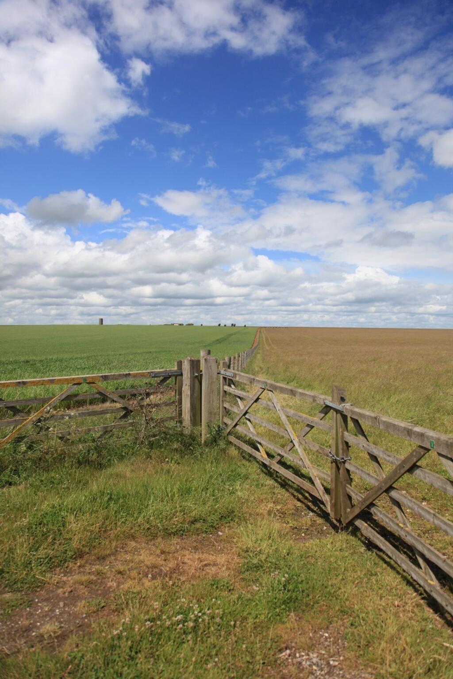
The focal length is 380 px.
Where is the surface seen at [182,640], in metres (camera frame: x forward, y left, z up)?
(2.71, 0.31, -2.16)

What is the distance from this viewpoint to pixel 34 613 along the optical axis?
121 inches

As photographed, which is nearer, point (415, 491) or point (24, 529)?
point (24, 529)

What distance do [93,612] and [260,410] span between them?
7677mm

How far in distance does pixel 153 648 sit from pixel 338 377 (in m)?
14.8

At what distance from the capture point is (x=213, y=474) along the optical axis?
549cm

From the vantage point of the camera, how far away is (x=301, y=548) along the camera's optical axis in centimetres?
396

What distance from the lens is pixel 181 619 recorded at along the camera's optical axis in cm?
288

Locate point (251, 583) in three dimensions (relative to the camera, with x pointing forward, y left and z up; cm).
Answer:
(338, -22, -218)

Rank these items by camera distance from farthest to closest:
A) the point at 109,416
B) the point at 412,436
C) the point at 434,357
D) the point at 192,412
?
1. the point at 434,357
2. the point at 109,416
3. the point at 192,412
4. the point at 412,436

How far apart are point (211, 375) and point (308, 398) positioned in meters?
2.86

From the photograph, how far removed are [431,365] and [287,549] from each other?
873 inches

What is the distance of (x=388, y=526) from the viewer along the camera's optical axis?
3.74 meters

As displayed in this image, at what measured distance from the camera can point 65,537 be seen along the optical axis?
3930 millimetres

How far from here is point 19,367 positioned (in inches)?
782

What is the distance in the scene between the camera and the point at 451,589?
11.1 ft

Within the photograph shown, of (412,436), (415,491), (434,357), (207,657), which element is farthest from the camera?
(434,357)

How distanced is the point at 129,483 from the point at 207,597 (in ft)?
6.99

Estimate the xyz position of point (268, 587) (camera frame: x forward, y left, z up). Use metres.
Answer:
(3.28, -0.37, -2.14)

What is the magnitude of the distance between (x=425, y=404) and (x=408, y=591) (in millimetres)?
9194

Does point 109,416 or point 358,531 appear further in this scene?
point 109,416

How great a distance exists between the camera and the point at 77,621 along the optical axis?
9.73 ft

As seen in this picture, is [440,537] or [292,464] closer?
[440,537]
